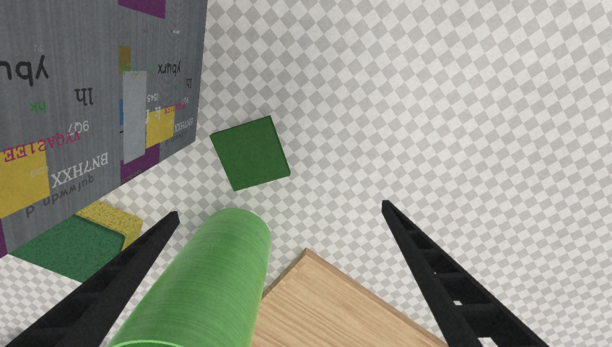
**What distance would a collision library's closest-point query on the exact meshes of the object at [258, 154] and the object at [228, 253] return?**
about 1 inch

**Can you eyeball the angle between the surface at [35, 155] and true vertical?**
about 0°

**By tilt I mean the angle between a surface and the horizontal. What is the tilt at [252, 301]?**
about 89°

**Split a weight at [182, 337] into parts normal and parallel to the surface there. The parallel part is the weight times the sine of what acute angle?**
about 90°

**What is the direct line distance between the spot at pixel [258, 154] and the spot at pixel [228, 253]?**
about 3 inches

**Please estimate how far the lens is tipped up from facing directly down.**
about 21°

